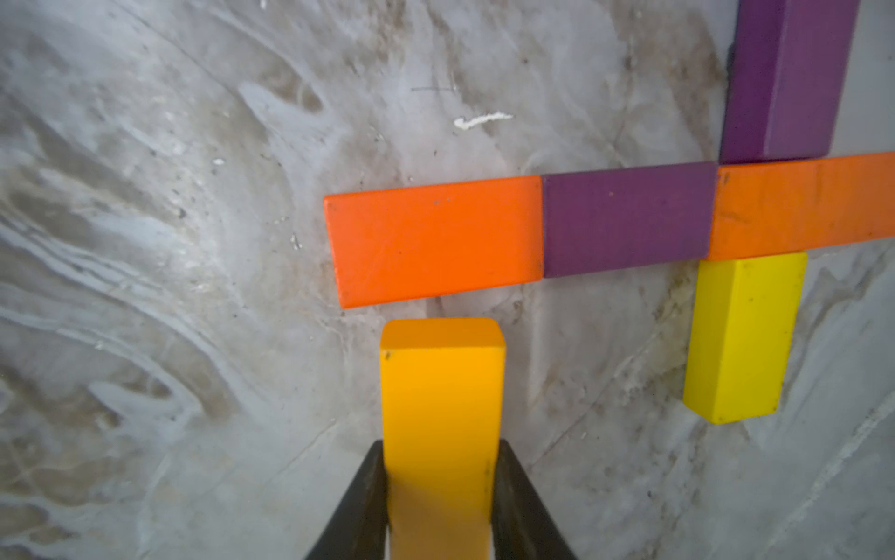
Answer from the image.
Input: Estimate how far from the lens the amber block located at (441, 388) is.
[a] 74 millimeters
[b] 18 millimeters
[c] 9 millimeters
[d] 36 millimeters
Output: a
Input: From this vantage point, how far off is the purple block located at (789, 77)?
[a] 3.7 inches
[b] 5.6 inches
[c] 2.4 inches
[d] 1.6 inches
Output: a
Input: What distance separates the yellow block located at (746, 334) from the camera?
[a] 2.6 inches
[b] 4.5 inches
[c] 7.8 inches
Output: b
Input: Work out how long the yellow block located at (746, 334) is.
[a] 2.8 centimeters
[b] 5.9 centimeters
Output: b
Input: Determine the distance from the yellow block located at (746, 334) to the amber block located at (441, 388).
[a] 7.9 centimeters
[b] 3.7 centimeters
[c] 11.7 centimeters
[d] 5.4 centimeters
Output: c
